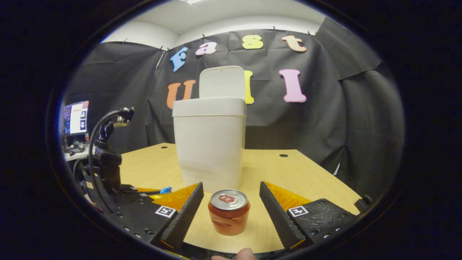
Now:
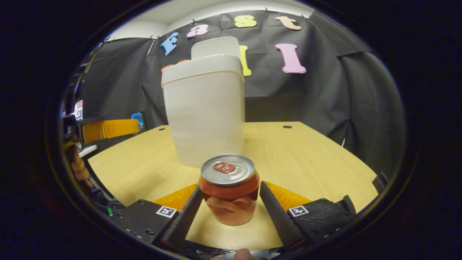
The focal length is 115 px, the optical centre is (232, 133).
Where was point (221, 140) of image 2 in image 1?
[222, 172]
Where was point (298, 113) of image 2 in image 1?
[295, 141]
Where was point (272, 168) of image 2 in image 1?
hidden
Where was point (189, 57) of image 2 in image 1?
[196, 81]
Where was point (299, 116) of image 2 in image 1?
[296, 144]
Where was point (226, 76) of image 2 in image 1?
[231, 119]
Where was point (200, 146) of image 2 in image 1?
[203, 176]
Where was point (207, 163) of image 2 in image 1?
[214, 194]
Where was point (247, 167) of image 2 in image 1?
[242, 199]
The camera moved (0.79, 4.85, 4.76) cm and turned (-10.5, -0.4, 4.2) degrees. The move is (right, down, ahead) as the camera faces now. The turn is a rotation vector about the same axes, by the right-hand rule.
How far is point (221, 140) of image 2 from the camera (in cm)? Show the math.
Match in image 1: (222, 172)
Lens distortion: too large to triangulate
Depth ≈ 26.6 cm
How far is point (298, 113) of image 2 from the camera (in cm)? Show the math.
Match in image 1: (295, 141)
Lens distortion: too large to triangulate
Depth ≈ 66.7 cm
